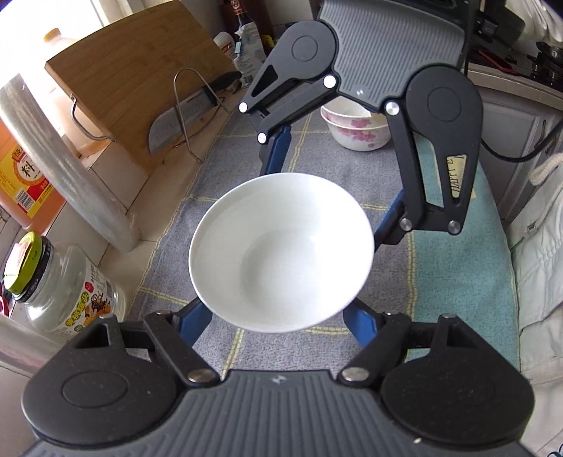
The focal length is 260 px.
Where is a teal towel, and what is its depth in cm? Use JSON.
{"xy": [457, 252], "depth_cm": 22.4}
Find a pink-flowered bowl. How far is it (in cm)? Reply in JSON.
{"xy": [358, 132], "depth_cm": 30.0}
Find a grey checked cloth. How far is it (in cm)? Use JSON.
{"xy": [171, 258], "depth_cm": 30.6}
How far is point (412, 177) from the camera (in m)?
0.119
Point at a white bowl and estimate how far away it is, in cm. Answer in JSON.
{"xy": [281, 251], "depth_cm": 18.2}
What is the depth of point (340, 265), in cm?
15.8
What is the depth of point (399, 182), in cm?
29.7
